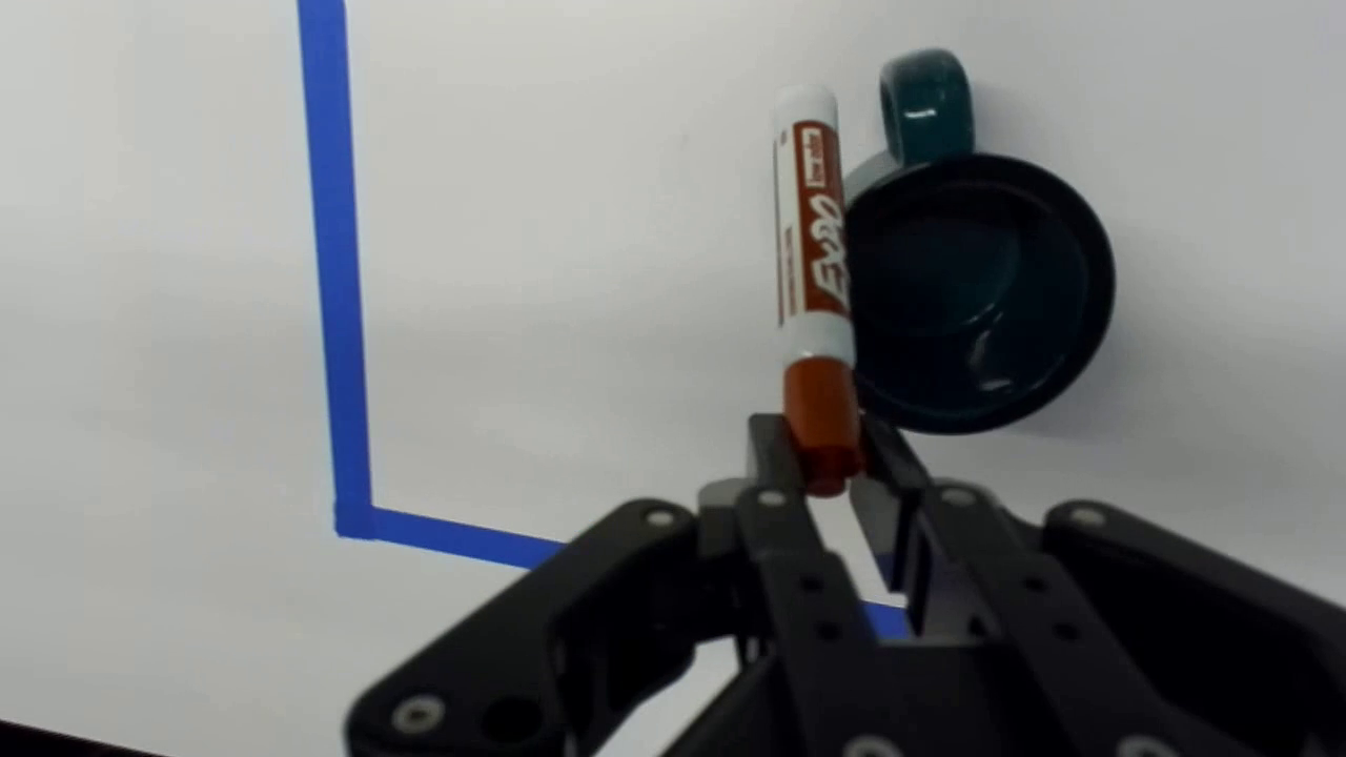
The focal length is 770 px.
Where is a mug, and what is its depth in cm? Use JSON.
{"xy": [979, 295], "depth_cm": 34.1}
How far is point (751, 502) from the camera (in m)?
0.13
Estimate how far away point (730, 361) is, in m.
0.39
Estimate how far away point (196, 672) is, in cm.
54.8
